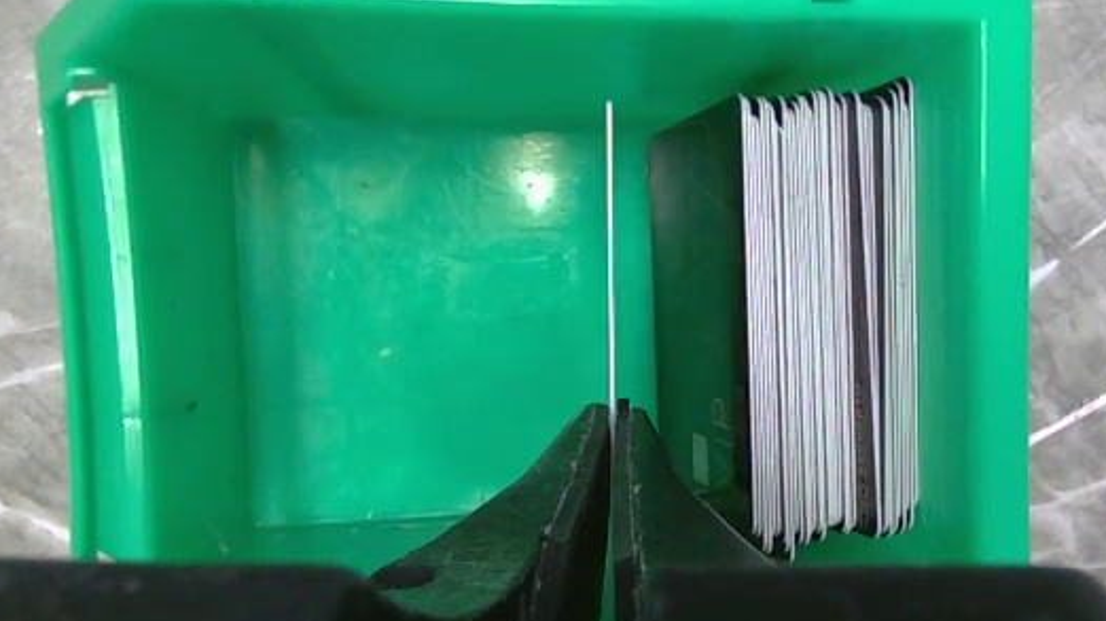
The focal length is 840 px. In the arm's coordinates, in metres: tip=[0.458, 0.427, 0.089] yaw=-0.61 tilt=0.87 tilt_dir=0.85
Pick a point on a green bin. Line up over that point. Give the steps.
Green bin: at (325, 151)
Where the gripper would land: (589, 397)
Offset right in the image ≈ -0.063 m
Offset up in the image ≈ 0.059 m
Image right, in the arm's axes = (cos(yaw), sin(yaw)) = (cos(-0.61), sin(-0.61)) = (0.820, -0.573)
Image up, in the arm's axes = (-sin(yaw), cos(yaw)) = (0.573, 0.820)
Move = offset right * image right + offset up * image up = -0.063 * (0.820, -0.573) + 0.059 * (0.573, 0.820) = (-0.018, 0.084) m
Target = tip + move = (0.458, 0.427) + (-0.018, 0.084) = (0.440, 0.511) m
Distance to move = sqrt((-0.018)^2 + 0.084^2) = 0.086 m
Lined up already (within 0.02 m)? 0.086 >= 0.02, so no
